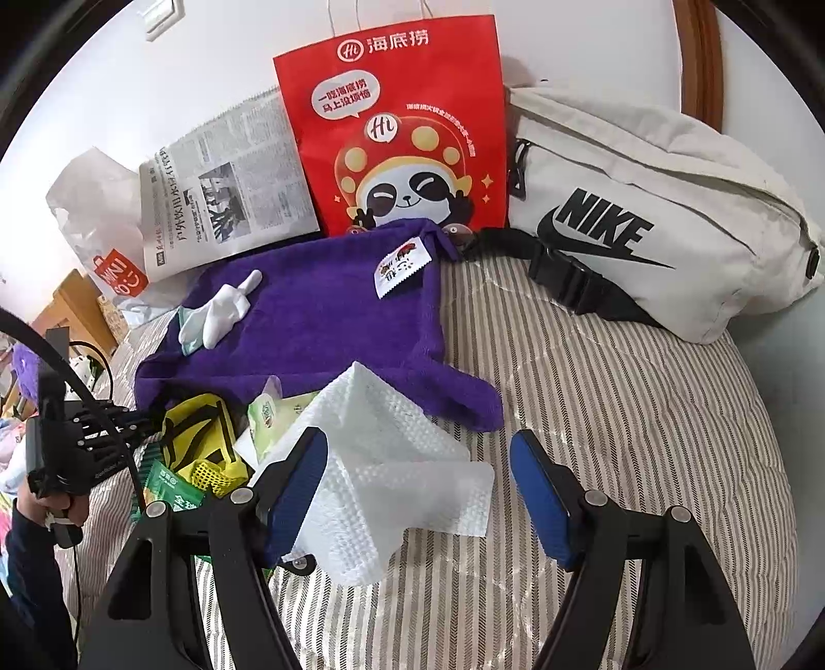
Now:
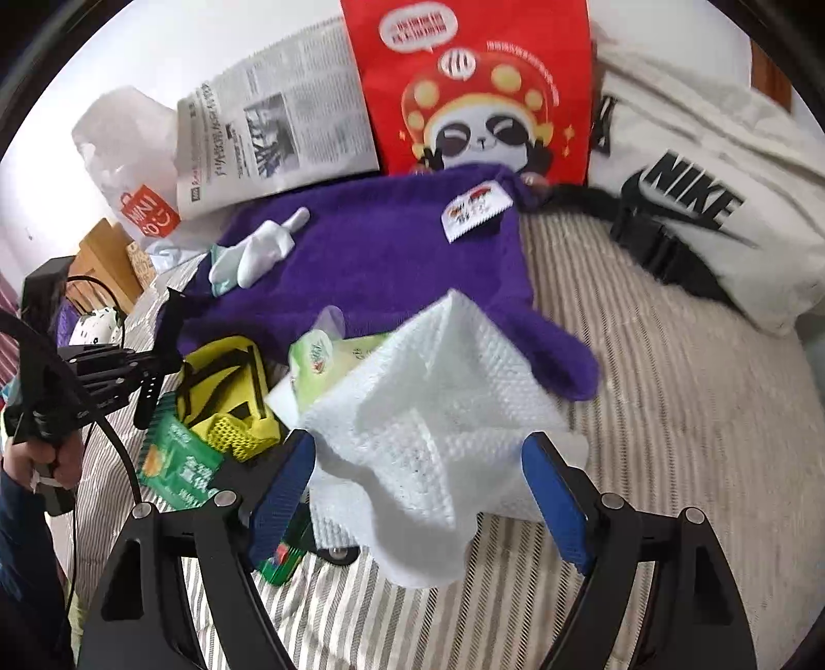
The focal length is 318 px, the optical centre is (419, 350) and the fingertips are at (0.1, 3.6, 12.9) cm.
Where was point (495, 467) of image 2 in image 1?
[399, 489]
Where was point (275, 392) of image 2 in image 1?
[240, 440]
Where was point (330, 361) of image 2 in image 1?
[275, 418]
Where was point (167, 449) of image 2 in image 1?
[158, 491]
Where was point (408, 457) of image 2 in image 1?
[328, 482]
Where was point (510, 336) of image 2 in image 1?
[416, 387]
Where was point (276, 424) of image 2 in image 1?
[243, 466]
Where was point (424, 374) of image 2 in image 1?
[338, 424]
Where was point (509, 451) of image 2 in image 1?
[412, 478]
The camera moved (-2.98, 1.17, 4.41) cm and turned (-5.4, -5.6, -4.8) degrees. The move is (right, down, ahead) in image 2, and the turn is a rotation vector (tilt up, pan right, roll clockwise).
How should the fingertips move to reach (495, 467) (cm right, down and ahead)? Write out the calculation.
Same point in image 1: (399, 489)
Lens distortion: too large to triangulate
Estimated depth: about 11.4 cm
Right of the camera: about 3.0 cm
Down from the camera: about 4.5 cm
Offset = (right, down, depth) - fingertips = (3.0, 4.5, 11.4) - (0.1, 3.6, 12.9) = (2.9, 0.9, -1.5) cm
Between the fingers? maybe
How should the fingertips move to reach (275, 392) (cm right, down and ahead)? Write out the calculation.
Same point in image 1: (240, 440)
Lens distortion: too large to triangulate
Estimated depth: about 17.3 cm
Right of the camera: about -8.5 cm
Down from the camera: about 2.5 cm
Offset = (right, down, depth) - fingertips = (-8.5, 2.5, 17.3) - (0.1, 3.6, 12.9) = (-8.6, -1.1, 4.4) cm
Between the fingers? no
